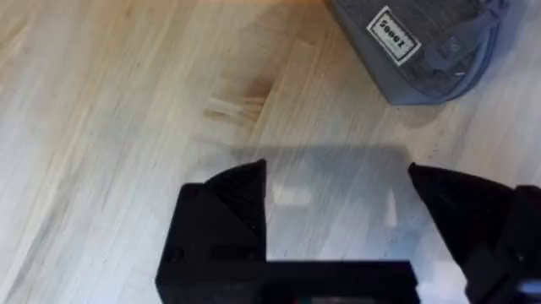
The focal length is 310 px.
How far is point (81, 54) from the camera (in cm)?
28.3
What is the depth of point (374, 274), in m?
0.105
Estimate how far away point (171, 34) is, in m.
0.275
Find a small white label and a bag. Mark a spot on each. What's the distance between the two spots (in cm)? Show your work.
Small white label: at (399, 42), depth ≈ 20.7 cm
Bag: at (423, 40), depth ≈ 19.6 cm
Offset across the image ≈ 1.1 cm
Depth offset = 20.7 - 19.6 = 1.1 cm
Total distance = √(offset across the image² + depth offset²) = √(1.1² + 1.1²) = 1.6 cm
